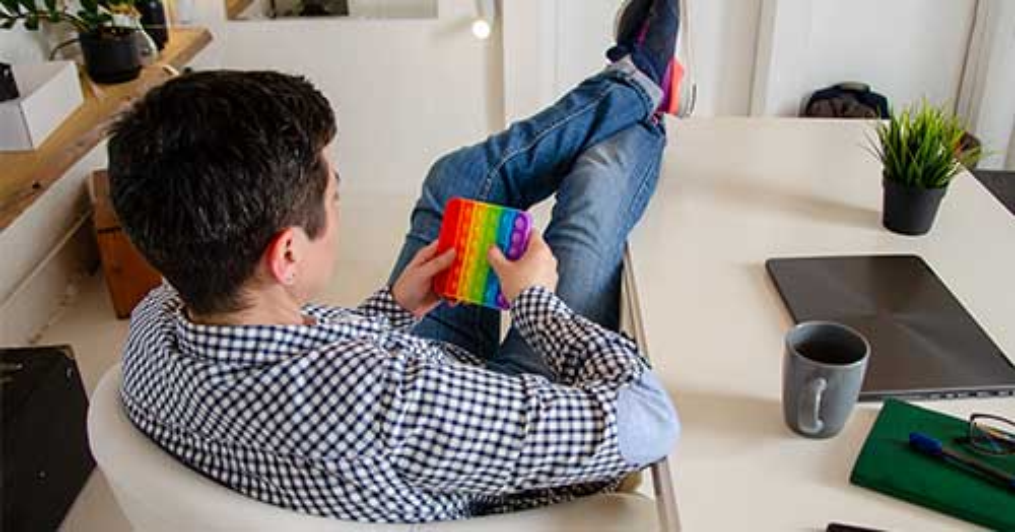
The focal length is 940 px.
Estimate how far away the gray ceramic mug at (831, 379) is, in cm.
90.0
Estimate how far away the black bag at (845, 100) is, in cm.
274.4
